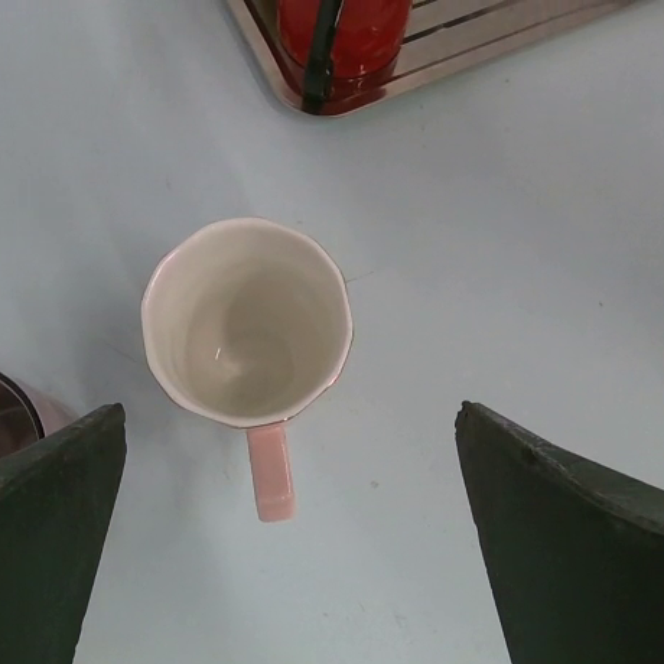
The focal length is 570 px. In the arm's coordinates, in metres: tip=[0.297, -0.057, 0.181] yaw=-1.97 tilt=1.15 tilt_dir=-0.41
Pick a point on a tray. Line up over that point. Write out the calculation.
Tray: at (452, 35)
Going straight down, the gripper lands at: (289, 446)
Error right in the image ≈ 0.115 m
Error up in the image ≈ 0.290 m
Image right, in the arm's axes = (cos(yaw), sin(yaw)) = (cos(-1.97), sin(-1.97)) = (-0.389, -0.921)
Image up, in the arm's axes = (-sin(yaw), cos(yaw)) = (0.921, -0.389)
Move = error right × image right + error up × image up = 0.115 × (-0.389, -0.921) + 0.290 × (0.921, -0.389) = (0.222, -0.219) m
New position = tip + move = (0.297, -0.057) + (0.222, -0.219) = (0.519, -0.276) m
Distance to move = √(0.222² + (-0.219)²) = 0.312 m
Already lined up (within 0.02 m)? 0.312 ≥ 0.02, so no
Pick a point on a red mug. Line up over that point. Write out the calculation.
Red mug: at (371, 25)
Going straight down, the gripper lands at: (289, 446)
Error right in the image ≈ 0.051 m
Error up in the image ≈ 0.254 m
Image right, in the arm's axes = (cos(yaw), sin(yaw)) = (cos(-1.97), sin(-1.97)) = (-0.389, -0.921)
Image up, in the arm's axes = (-sin(yaw), cos(yaw)) = (0.921, -0.389)
Move = error right × image right + error up × image up = 0.051 × (-0.389, -0.921) + 0.254 × (0.921, -0.389) = (0.214, -0.146) m
New position = tip + move = (0.297, -0.057) + (0.214, -0.146) = (0.511, -0.203) m
Distance to move = √(0.214² + (-0.146)²) = 0.259 m
Already lined up (within 0.02 m)? 0.259 ≥ 0.02, so no
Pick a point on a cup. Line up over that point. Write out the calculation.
Cup: at (246, 311)
Going straight down, the gripper lands at: (289, 446)
Error right in the image ≈ -0.022 m
Error up in the image ≈ 0.078 m
Image right, in the arm's axes = (cos(yaw), sin(yaw)) = (cos(-1.97), sin(-1.97)) = (-0.389, -0.921)
Image up, in the arm's axes = (-sin(yaw), cos(yaw)) = (0.921, -0.389)
Move = error right × image right + error up × image up = -0.022 × (-0.389, -0.921) + 0.078 × (0.921, -0.389) = (0.080, -0.010) m
New position = tip + move = (0.297, -0.057) + (0.080, -0.010) = (0.377, -0.067) m
Distance to move = √(0.080² + (-0.010)²) = 0.081 m
Already lined up (within 0.02 m)? 0.081 ≥ 0.02, so no
